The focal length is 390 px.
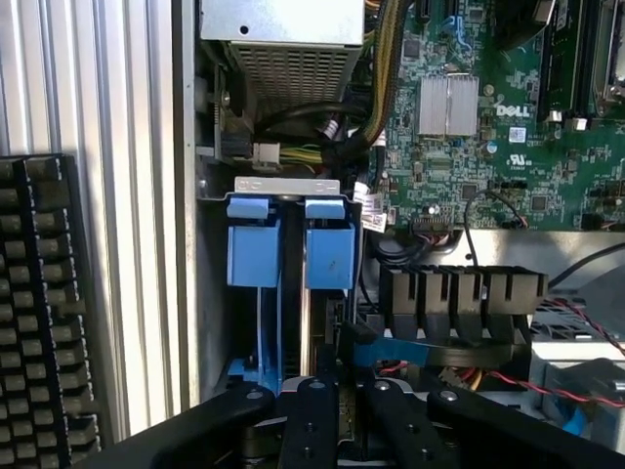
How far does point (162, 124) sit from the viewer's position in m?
0.31

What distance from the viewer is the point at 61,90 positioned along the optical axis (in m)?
0.31

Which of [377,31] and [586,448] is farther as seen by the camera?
[377,31]

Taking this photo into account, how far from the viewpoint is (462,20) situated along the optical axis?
0.29 meters

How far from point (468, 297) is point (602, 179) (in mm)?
178

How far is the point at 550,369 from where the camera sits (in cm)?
23.5

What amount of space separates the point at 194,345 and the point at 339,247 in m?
0.07

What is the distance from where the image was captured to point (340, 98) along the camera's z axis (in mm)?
230

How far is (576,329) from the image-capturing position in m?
0.26

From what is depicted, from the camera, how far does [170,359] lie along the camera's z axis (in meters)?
0.34

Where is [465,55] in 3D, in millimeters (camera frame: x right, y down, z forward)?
(118, -141, 293)

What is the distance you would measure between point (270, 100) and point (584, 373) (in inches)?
9.23

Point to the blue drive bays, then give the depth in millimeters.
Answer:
(255, 256), 166 millimeters

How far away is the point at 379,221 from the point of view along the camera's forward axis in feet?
0.82

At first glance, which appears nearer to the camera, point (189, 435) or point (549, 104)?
point (189, 435)

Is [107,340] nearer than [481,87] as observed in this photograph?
No

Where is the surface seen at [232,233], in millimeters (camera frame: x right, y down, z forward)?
(-34, -2, 164)

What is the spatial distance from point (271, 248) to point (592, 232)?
0.960 feet
